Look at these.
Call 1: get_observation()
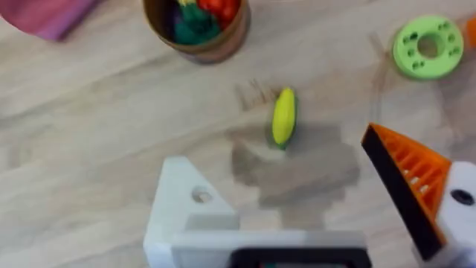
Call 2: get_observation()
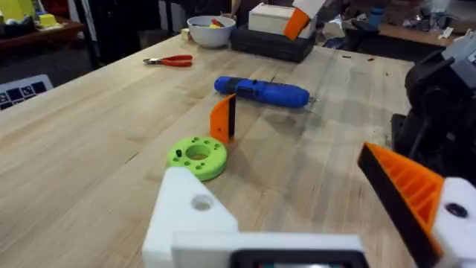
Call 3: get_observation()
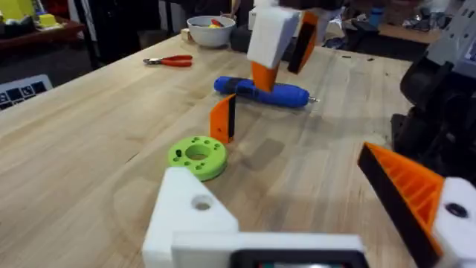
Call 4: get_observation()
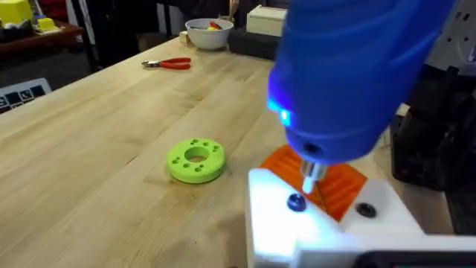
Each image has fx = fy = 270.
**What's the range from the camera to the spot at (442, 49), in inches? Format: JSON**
{"estimate_in": 13.2}

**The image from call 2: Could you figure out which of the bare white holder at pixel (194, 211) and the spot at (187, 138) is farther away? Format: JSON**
{"estimate": "spot at (187, 138)"}

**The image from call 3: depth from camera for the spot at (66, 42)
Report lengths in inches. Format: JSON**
{"estimate_in": 140.8}

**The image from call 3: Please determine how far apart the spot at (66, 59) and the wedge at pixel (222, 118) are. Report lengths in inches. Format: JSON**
{"estimate_in": 132.9}

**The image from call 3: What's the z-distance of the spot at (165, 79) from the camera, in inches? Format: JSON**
{"estimate_in": 26.2}

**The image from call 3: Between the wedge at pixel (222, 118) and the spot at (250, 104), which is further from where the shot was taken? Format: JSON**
{"estimate": "spot at (250, 104)"}

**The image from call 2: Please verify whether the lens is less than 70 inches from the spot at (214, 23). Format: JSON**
{"estimate": true}

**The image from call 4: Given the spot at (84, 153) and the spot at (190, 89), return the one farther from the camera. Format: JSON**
{"estimate": "spot at (190, 89)"}

